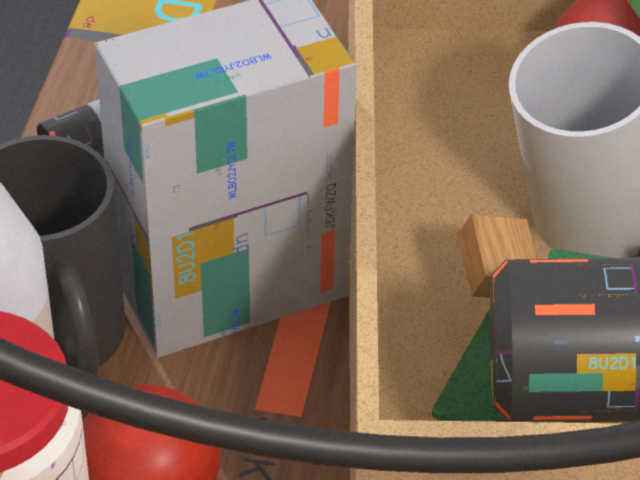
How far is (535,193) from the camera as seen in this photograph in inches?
39.98

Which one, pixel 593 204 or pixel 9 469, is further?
pixel 593 204

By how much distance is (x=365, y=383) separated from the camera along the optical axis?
82.8cm

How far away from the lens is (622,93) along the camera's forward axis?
1024 mm

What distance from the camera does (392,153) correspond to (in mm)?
1092

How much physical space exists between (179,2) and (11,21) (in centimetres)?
101.1

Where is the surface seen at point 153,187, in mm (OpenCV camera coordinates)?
(-75, -24, 912)

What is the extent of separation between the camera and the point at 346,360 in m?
0.998

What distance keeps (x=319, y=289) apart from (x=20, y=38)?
3.931ft

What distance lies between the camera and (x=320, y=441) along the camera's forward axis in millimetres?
580

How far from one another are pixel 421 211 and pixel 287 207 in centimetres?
12.3

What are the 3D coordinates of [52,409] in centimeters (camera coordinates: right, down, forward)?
(-10.4, 6.6, 78.1)

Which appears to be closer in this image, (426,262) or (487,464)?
(487,464)

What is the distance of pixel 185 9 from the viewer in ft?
3.880

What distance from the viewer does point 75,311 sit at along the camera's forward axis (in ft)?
2.993

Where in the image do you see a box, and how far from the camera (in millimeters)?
[229, 167], 924 millimeters

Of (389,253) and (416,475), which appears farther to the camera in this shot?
(389,253)

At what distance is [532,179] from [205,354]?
18.5 cm

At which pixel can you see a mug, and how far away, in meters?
(78, 254), 0.930 meters
